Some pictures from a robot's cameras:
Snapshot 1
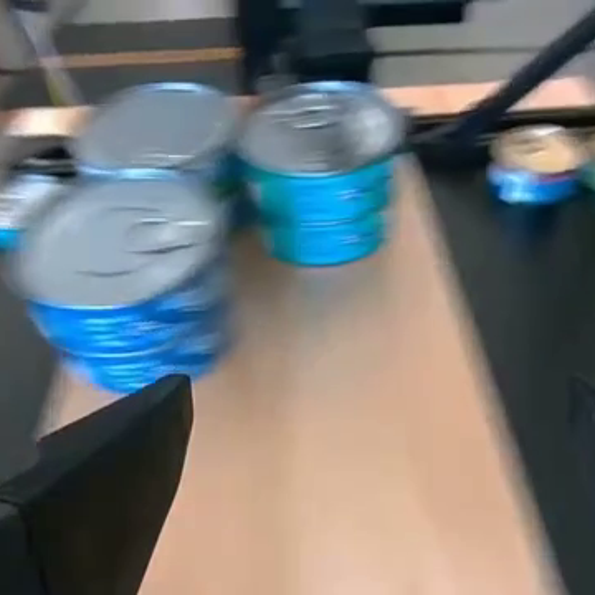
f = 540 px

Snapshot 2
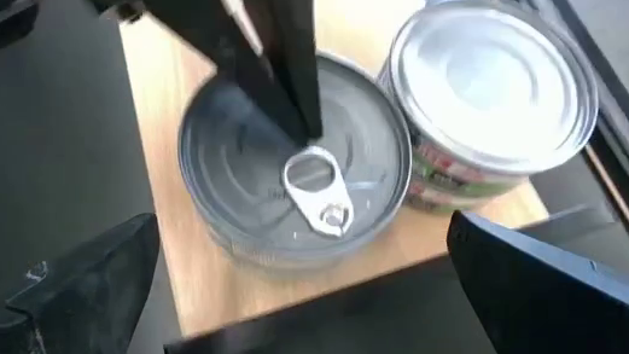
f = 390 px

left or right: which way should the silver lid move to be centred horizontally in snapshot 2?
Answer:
left
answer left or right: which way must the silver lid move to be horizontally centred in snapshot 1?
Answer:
right
